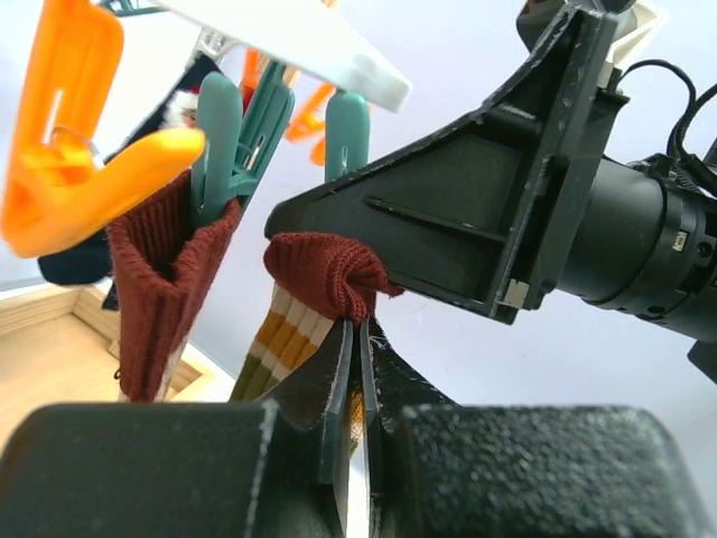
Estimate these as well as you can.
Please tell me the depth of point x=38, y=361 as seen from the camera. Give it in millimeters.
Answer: Relative to the camera, point x=38, y=361 sits at a depth of 517 mm.
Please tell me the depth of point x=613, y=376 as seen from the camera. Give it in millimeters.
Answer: Relative to the camera, point x=613, y=376 sits at a depth of 587 mm.
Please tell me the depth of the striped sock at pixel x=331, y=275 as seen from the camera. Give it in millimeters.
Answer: Relative to the camera, the striped sock at pixel x=331, y=275 sits at a depth of 143 mm.
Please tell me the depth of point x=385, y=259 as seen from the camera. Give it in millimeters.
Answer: Relative to the camera, point x=385, y=259 sits at a depth of 154 mm.
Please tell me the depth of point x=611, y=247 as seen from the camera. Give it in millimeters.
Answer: Relative to the camera, point x=611, y=247 sits at a depth of 154 mm.
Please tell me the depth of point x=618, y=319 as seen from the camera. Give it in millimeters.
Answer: Relative to the camera, point x=618, y=319 sits at a depth of 576 mm.
